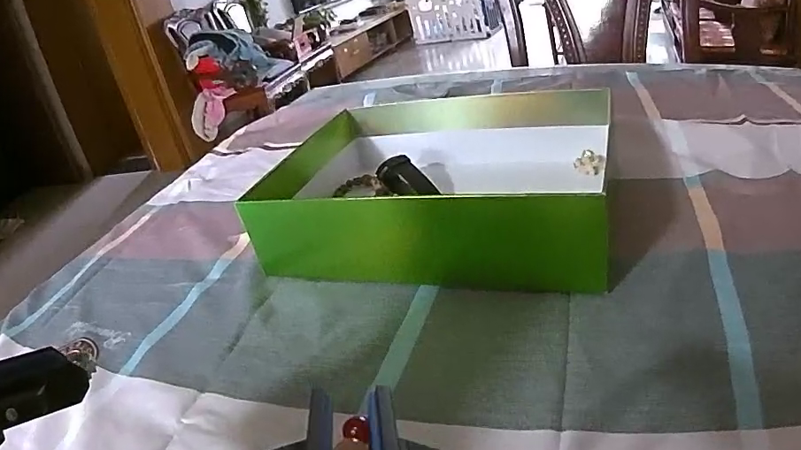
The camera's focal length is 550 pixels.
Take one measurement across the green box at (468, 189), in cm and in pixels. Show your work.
Real size: about 29.7 cm
Edge pixels: (253, 187), (604, 191)
Size in pixels = sqrt((604 - 253)^2 + (191 - 187)^2) = 351 px
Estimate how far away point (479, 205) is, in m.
0.326
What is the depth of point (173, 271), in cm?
51.0
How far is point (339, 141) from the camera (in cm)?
54.5
